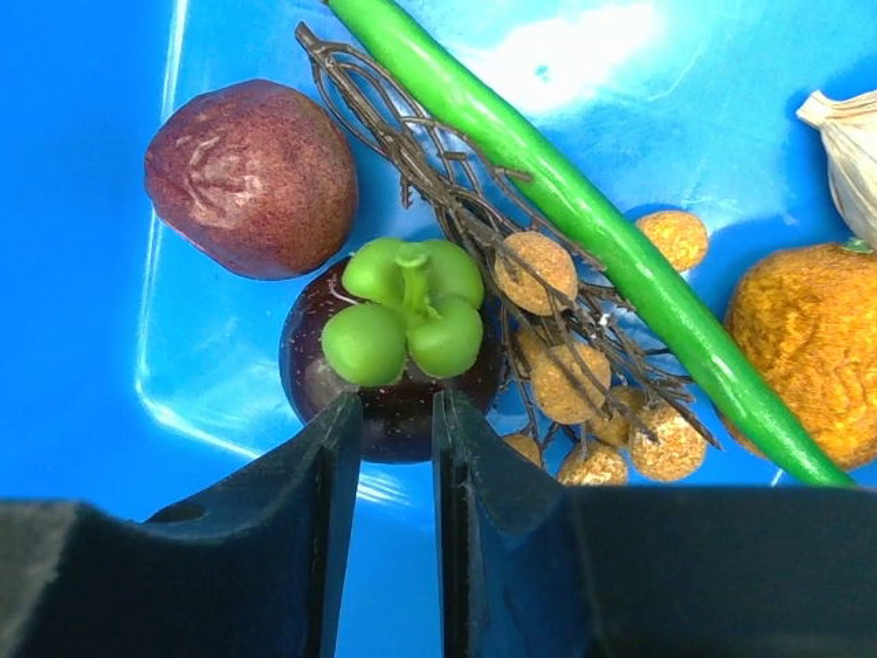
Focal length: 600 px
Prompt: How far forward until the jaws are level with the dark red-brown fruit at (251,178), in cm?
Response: 4.2

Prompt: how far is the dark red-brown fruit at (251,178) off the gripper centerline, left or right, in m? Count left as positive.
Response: 0.035

